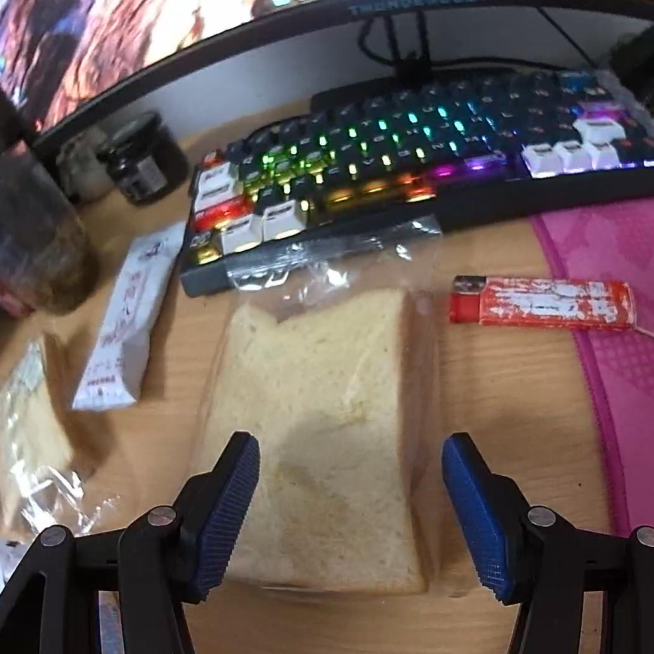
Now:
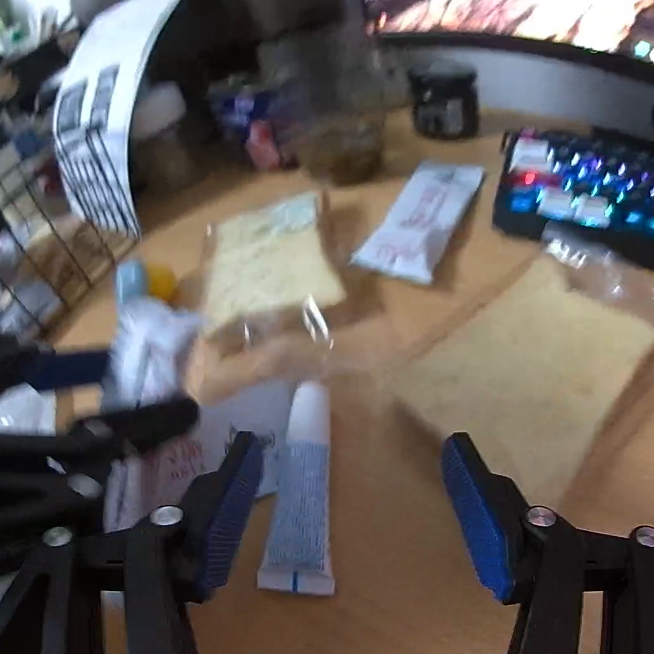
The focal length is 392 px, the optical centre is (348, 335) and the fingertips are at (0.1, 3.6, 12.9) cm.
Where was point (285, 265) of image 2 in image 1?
[33, 433]
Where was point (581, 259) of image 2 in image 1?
[283, 276]
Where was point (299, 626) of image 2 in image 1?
out of view
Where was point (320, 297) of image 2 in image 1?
[58, 460]
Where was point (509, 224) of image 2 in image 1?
[200, 285]
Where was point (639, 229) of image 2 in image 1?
[352, 205]
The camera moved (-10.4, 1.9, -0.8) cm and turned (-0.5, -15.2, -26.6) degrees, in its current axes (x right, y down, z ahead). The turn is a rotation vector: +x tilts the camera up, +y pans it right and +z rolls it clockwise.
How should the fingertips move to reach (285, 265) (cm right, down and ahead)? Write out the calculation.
Same point in image 1: (33, 433)
Lens distortion: too large to triangulate
Estimated depth ≈ 21.7 cm
Right of the camera = (x - centre x) · depth / focal length = (285 - 348) · 21.7 / 392 = -3.5 cm
Down from the camera = (y - centre y) · depth / focal length = (265 - 335) · 21.7 / 392 = -3.9 cm
Offset = (right, down, depth) - fingertips = (-3.5, -3.9, 21.7) - (0.1, 3.6, 12.9) = (-3.6, -7.5, 8.8) cm
Between the fingers? no
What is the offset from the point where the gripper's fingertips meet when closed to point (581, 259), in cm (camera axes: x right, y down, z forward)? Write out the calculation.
Same point in image 1: (283, 276)
Lens distortion: too large to triangulate
Estimated depth ≈ 19.7 cm
Right of the camera ≈ 13.6 cm
Down from the camera ≈ -4.5 cm
Offset = (right, down, depth) - fingertips = (13.6, -4.5, 19.7) - (0.1, 3.6, 12.9) = (13.5, -8.1, 6.8) cm
Between the fingers? no
